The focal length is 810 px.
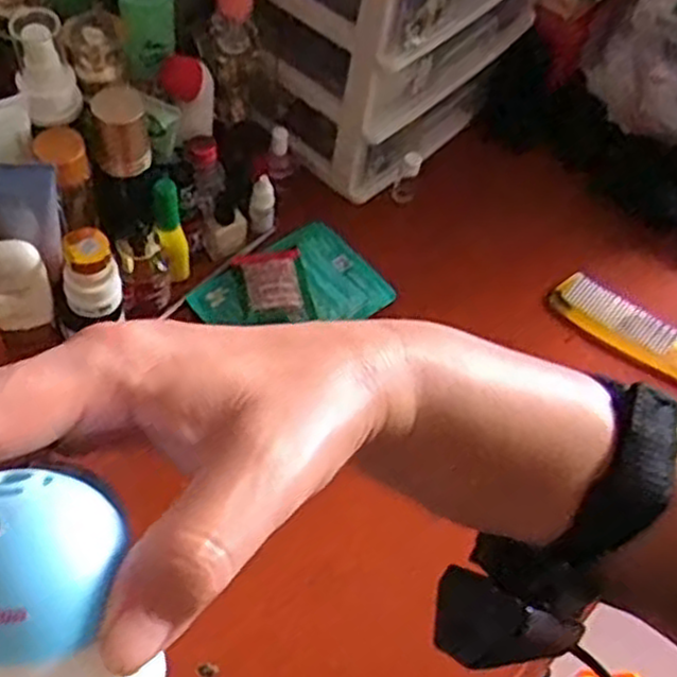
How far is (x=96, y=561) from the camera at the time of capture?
164 mm

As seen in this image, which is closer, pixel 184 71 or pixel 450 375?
pixel 450 375

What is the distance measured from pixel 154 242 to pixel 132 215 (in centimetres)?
2.6

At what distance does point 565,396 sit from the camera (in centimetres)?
27.5

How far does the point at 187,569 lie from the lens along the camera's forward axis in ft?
0.53

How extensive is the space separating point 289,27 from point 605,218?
35.9cm

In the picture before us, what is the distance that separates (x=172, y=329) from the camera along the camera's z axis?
8.19 inches

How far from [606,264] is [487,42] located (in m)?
0.24

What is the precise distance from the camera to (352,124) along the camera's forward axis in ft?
2.37

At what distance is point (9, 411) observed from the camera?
0.17 meters

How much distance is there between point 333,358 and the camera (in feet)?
0.71

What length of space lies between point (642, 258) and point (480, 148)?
0.637ft

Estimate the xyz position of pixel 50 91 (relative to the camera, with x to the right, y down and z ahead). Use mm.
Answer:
(-202, -166, 571)

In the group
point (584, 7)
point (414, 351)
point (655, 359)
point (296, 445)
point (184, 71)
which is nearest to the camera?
point (296, 445)

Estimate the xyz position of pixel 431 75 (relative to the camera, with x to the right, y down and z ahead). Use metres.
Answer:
(0.070, -0.209, 0.733)

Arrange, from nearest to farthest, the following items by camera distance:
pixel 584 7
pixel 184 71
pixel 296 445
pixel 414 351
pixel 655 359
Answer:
pixel 296 445 < pixel 414 351 < pixel 184 71 < pixel 655 359 < pixel 584 7

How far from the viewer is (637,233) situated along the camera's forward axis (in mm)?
842

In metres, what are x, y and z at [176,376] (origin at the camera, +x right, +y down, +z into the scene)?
(-0.040, 0.010, 0.192)

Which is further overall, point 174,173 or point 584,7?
point 584,7

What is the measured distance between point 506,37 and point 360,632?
0.58m

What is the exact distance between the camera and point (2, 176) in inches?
22.27

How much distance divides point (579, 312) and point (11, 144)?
0.47 meters

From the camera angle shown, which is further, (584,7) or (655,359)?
(584,7)
